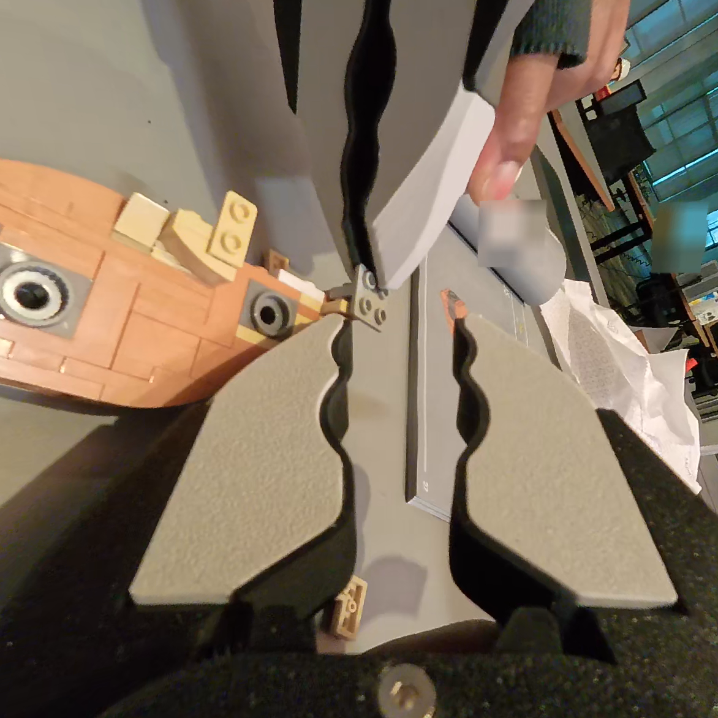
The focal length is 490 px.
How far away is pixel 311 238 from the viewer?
199 mm

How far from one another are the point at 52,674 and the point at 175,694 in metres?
0.017

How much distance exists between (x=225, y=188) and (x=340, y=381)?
0.103m

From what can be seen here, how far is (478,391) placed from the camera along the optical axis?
0.317 ft

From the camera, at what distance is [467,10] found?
111mm

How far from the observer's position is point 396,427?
7.73 inches

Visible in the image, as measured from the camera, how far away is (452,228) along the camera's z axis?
0.997 feet

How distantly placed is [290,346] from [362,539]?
80 millimetres

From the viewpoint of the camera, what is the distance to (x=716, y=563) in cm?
6.3

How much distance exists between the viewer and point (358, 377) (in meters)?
0.190

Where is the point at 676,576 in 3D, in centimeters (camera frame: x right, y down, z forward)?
(4.3, 2.9, 6.2)

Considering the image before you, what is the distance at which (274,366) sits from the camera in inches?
4.21

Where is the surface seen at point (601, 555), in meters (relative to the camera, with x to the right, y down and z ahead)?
(0.034, 0.027, 0.065)

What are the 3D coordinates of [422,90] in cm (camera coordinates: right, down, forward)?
(1.7, -6.6, 12.0)

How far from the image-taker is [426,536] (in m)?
0.185
